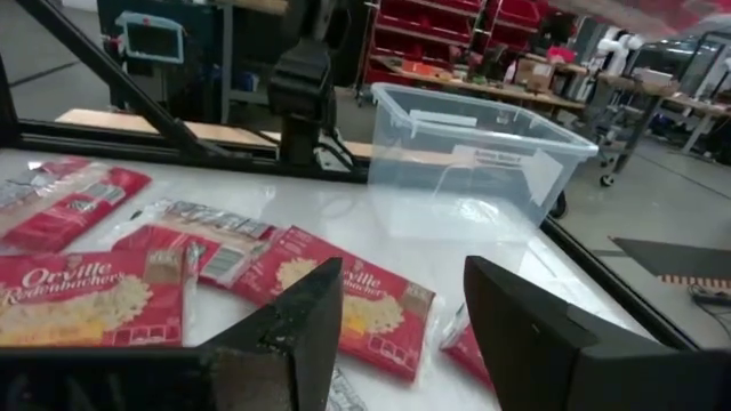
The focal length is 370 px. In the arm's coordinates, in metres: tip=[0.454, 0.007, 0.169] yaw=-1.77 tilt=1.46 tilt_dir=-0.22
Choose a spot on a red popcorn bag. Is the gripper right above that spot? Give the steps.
Red popcorn bag: pixel (66, 193)
Spot straight below the gripper: below the picture
Offset right in the picture: about -0.283 m
Offset up in the picture: about 0.235 m
Picture right, in the arm's axes = (cos(yaw), sin(yaw)) = (cos(-1.77), sin(-1.77)) = (-0.198, -0.980)
Picture up, in the arm's axes = (-sin(yaw), cos(yaw)) = (0.980, -0.198)
Move = offset right * picture right + offset up * picture up = -0.283 * (-0.198, -0.980) + 0.235 * (0.980, -0.198) = (0.286, 0.231) m
Goal = tip + move = (0.454, 0.007) + (0.286, 0.231) = (0.740, 0.238) m
Distance to move = sqrt(0.286^2 + 0.231^2) = 0.368 m
Lined up (within 0.02 m)? 0.368 >= 0.02, so no
